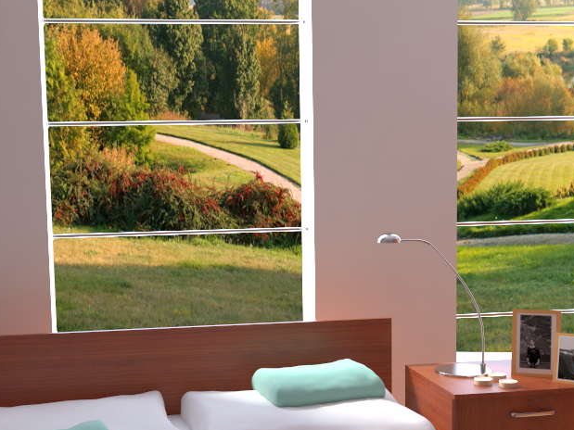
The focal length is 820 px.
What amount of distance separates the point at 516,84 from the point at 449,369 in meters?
2.84

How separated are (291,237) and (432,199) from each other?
6.82 ft

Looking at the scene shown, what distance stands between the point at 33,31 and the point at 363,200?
4.01ft

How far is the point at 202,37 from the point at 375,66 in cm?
217

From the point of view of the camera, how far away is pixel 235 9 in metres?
4.84

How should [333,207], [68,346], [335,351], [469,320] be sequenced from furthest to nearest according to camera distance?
[469,320] > [333,207] > [335,351] > [68,346]

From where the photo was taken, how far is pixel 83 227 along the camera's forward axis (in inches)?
184

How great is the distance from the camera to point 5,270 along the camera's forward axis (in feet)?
8.59

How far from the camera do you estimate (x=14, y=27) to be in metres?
2.60

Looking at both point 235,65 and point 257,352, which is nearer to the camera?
point 257,352

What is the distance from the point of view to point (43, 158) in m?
2.63

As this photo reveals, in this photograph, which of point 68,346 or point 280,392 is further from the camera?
point 68,346

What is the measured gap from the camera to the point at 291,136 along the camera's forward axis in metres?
4.90

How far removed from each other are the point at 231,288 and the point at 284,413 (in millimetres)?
2789

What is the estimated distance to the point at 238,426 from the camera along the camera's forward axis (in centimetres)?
202

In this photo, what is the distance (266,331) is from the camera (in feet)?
8.36

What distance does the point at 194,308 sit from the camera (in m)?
4.85

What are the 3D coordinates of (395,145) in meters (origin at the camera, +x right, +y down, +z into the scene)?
(0.37, -0.24, 2.88)

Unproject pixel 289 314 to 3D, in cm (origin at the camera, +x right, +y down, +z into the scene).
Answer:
(2, 60, 494)

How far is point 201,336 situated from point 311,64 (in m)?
1.00

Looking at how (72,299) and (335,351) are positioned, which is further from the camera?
(72,299)

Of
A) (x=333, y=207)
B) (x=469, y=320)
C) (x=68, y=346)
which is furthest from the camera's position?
(x=469, y=320)

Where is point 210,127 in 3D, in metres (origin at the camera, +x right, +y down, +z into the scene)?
(-0.45, -0.51, 4.83)
